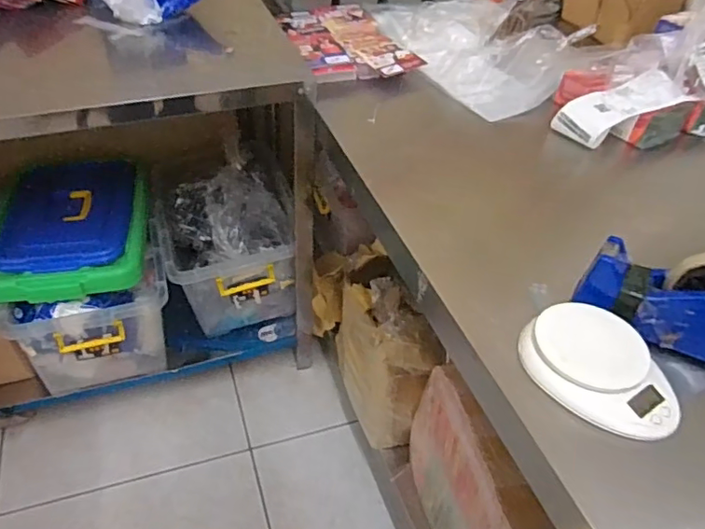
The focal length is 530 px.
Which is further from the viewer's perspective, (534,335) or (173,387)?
(173,387)

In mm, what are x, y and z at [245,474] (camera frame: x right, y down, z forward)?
(-266, 518, 1275)

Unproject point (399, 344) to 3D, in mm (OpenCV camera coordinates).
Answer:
(82, 147, 975)

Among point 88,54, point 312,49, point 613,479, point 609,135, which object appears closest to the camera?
point 613,479

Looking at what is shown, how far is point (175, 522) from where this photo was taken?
1186mm

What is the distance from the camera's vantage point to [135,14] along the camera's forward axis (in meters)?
1.052

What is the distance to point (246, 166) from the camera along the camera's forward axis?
147.5 cm

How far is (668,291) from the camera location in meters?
0.592

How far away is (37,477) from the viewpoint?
122.5 centimetres

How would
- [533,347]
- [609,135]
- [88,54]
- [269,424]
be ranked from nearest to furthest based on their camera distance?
[533,347] → [609,135] → [88,54] → [269,424]

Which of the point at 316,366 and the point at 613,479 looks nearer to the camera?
the point at 613,479

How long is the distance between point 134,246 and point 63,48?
497mm

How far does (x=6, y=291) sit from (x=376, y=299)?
2.604 feet

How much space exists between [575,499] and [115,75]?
1.256m

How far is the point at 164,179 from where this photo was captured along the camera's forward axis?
5.002 ft

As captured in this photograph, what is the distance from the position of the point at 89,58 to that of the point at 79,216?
37.8cm

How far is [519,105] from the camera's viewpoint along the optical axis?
1006mm

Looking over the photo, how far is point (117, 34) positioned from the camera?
1.020m

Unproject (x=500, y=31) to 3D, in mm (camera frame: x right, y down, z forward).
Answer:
(297, -476, 1134)

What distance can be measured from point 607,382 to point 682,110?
60.8 centimetres

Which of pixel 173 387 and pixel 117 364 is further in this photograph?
pixel 173 387

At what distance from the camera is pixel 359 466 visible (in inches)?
51.82

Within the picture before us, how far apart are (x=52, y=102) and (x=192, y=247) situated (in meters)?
0.497
